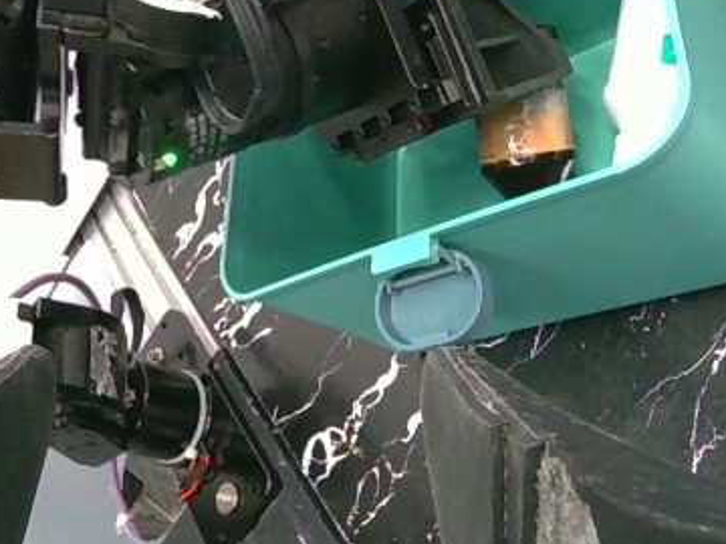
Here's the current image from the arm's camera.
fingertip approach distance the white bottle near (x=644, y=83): 0.18m
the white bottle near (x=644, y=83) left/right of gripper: right
